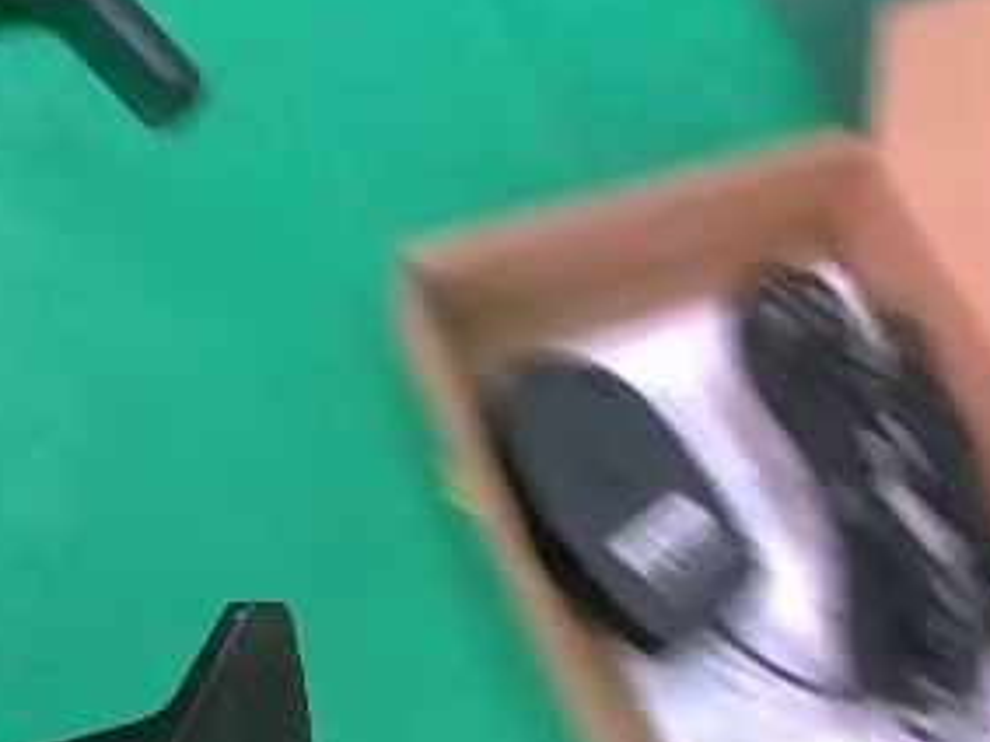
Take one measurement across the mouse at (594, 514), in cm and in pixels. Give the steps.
Actual size ≈ 6.2 cm
Opposite edges: (539, 552), (686, 451)
Size in the image = √((686 - 539)² + (552 - 451)²) = 178 px
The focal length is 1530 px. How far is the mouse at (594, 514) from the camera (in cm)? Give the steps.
Distance from the camera = focal length · actual size / size in the image = 1530 · 6.2 / 178 = 53.3 cm
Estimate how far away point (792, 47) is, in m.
0.659
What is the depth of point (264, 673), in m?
0.136
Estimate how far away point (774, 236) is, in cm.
59.2
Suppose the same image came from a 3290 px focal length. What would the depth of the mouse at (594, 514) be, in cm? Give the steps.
Distance from the camera = focal length · actual size / size in the image = 3290 · 6.2 / 178 = 114.6 cm
